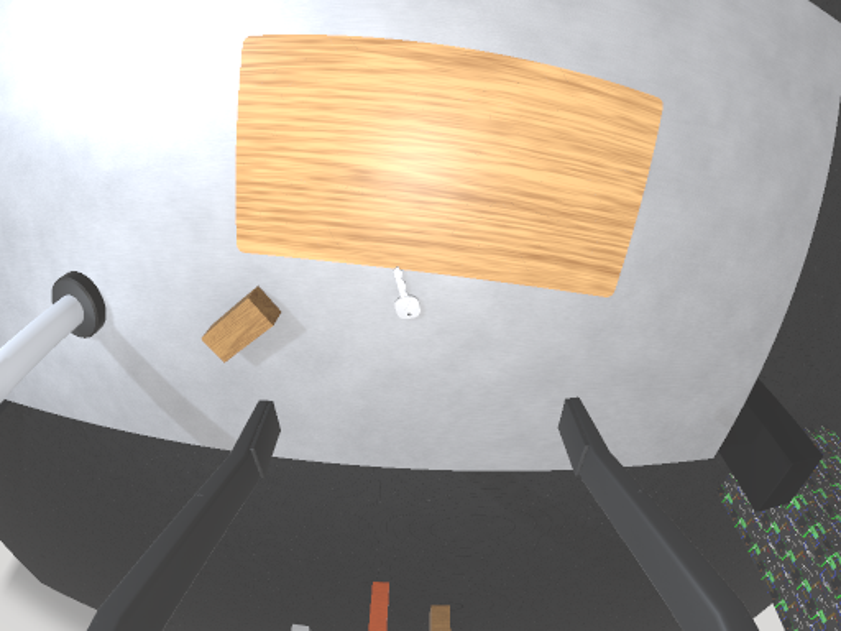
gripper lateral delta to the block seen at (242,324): 0.185 meters left
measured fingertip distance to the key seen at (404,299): 0.308 meters
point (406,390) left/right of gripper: Left
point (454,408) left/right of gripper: Right
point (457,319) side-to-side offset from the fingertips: 0.042 meters right
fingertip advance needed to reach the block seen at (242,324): 0.267 meters
